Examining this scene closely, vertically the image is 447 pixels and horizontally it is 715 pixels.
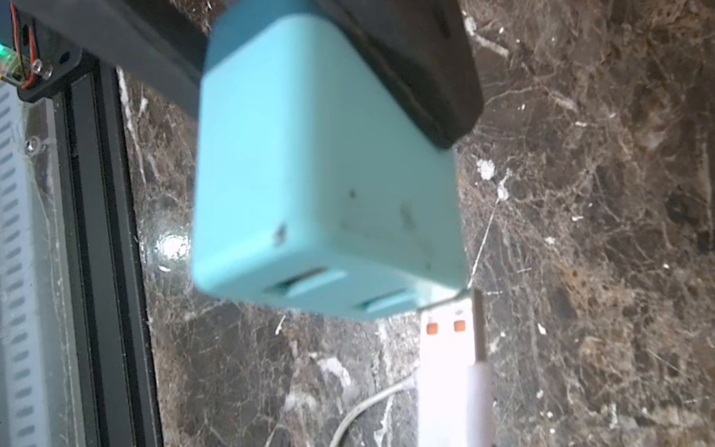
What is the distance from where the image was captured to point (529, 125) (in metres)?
0.196

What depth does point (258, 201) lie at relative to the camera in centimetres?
6.4

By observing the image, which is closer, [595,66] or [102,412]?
[595,66]

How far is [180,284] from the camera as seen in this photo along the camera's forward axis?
0.302 meters

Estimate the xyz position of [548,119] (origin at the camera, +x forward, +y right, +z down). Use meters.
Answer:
(0.192, 0.082, -0.042)

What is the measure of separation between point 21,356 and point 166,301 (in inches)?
5.07

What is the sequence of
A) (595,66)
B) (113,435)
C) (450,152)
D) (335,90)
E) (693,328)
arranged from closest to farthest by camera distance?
(335,90) → (450,152) → (693,328) → (595,66) → (113,435)

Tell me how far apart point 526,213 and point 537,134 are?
32 millimetres

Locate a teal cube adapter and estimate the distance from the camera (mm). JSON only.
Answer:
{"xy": [322, 188], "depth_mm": 62}

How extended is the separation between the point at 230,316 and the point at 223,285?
0.219 metres

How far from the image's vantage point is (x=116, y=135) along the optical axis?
1.114ft

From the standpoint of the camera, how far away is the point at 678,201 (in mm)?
163

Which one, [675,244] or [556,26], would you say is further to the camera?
[556,26]

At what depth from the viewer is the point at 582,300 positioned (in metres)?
0.180

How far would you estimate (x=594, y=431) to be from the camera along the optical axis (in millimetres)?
175

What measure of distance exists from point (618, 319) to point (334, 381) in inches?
5.29

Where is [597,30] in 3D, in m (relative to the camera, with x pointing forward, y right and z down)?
(0.183, 0.100, -0.076)

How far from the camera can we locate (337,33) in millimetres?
71
